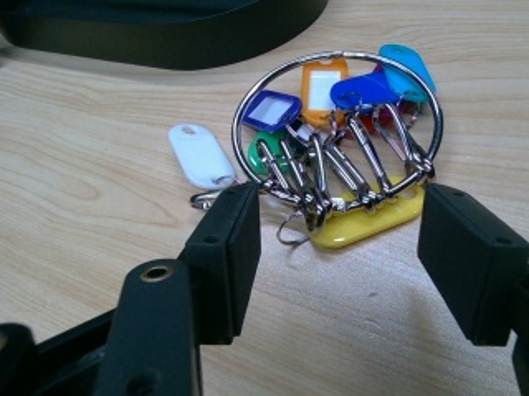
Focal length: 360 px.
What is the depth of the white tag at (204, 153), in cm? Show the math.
Actual span ≈ 2.0 cm
Edges: (181, 166), (219, 146)
Apparent span = √((219 - 181)² + (166 - 146)²) = 43 px
Depth = focal length · actual span / apparent span = 360 · 2.0 / 43 = 16.7 cm
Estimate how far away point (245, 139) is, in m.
0.18
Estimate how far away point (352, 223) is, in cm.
13.3
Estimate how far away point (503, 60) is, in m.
0.18
